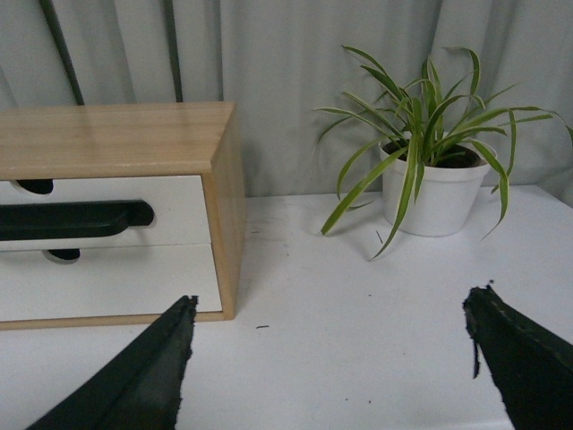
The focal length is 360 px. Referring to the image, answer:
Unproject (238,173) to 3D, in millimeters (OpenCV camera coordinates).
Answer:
(-74, -71, 549)

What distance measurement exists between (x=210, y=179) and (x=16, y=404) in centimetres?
29.9

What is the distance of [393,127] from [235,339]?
0.425m

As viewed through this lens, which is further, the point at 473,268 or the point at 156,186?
the point at 473,268

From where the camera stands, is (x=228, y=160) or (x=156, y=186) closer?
(x=156, y=186)

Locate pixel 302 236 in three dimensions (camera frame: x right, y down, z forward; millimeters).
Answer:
(26, 29, 597)

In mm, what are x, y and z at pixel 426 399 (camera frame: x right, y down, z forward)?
(136, 176, 345)

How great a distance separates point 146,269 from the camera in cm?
39.0

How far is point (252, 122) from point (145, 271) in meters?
0.343

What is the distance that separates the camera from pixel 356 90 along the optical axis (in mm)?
603

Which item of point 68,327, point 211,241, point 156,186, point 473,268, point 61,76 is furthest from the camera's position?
point 61,76

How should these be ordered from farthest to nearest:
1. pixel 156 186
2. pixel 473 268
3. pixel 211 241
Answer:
pixel 473 268 > pixel 211 241 > pixel 156 186

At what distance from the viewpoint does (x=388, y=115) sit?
2.023ft

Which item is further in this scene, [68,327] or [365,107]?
[365,107]

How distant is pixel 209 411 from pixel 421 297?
291mm

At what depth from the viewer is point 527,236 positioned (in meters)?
0.574

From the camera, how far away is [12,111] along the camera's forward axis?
1.735ft

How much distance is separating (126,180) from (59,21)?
1.168 feet

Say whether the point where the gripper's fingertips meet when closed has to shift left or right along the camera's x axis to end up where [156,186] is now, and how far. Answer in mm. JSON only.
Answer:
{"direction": "left", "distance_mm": 133}

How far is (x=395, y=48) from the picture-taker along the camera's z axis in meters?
0.575

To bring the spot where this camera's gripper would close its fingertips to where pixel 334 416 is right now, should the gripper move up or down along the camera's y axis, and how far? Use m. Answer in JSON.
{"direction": "down", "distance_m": 0.163}

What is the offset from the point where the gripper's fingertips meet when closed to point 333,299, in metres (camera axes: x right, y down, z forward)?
(0.053, 0.083, 0.367)

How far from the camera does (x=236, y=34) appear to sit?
0.543 m

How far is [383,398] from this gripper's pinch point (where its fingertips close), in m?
0.304

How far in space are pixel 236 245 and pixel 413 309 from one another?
0.244m

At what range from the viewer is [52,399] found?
0.357 m

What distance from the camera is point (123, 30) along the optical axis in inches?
20.33
